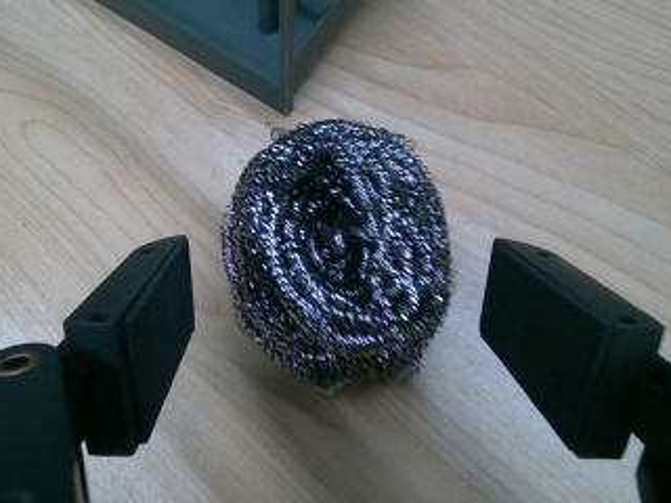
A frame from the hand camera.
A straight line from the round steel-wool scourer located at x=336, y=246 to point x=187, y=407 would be 0.066 m long.
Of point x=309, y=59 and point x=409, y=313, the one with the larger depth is point x=309, y=59.
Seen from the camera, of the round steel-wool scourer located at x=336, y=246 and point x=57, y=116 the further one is point x=57, y=116.
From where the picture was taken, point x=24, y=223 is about 0.141 m away.
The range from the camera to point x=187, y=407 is 0.123 m.
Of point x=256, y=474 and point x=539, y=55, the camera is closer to point x=256, y=474.
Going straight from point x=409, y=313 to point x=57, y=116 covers 0.147 m.
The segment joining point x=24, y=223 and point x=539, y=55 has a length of 0.199 m.
